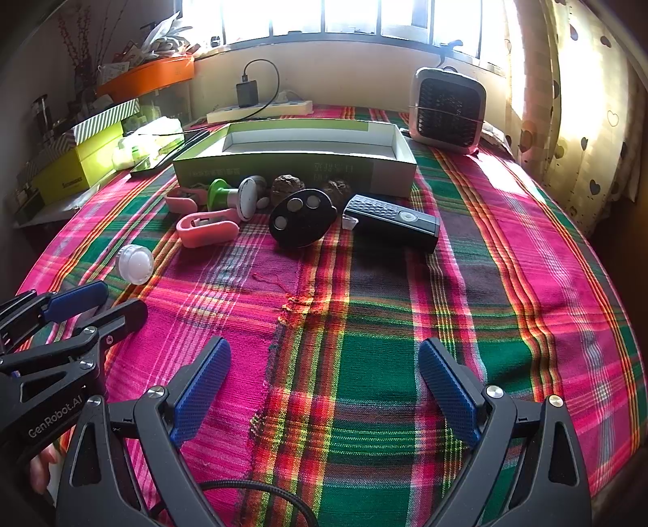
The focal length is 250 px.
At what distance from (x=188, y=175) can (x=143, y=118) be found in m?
0.479

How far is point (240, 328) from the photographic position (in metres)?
0.126

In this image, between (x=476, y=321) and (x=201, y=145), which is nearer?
(x=476, y=321)

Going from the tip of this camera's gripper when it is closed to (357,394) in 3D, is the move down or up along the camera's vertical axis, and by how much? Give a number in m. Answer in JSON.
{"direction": "down", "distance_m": 0.019}

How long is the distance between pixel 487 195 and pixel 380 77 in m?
0.481

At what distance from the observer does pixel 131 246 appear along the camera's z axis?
138 mm

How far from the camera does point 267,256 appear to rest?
16.3 cm

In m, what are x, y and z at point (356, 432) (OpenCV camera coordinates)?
(0.015, 0.069, 0.090)

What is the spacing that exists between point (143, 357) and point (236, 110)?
0.567m

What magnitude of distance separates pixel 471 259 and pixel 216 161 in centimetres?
23.8

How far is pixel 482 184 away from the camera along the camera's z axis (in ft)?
0.833

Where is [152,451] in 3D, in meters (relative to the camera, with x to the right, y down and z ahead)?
(-0.043, 0.046, 0.039)

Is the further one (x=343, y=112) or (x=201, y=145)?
(x=343, y=112)

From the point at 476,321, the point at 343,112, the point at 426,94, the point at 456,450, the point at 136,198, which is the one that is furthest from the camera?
the point at 343,112

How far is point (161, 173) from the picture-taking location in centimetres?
28.5

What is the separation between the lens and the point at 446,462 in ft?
0.247

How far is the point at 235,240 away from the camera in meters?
0.176

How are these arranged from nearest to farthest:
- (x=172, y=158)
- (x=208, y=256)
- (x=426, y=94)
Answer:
(x=208, y=256) < (x=426, y=94) < (x=172, y=158)

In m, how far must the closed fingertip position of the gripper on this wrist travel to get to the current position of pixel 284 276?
0.047

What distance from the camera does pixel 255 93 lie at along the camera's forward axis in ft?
1.559

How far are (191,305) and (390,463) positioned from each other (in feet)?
0.440

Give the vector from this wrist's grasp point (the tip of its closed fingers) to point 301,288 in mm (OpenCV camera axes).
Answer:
(-13, -27, 16)

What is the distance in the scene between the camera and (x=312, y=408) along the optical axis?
0.098 meters

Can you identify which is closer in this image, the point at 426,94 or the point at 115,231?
the point at 115,231

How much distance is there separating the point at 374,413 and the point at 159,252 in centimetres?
18.8

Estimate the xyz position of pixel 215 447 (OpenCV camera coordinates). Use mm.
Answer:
(-47, 77, 82)

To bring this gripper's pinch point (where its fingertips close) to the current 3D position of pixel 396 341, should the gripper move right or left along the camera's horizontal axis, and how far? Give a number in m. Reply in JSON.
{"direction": "right", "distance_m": 0.037}
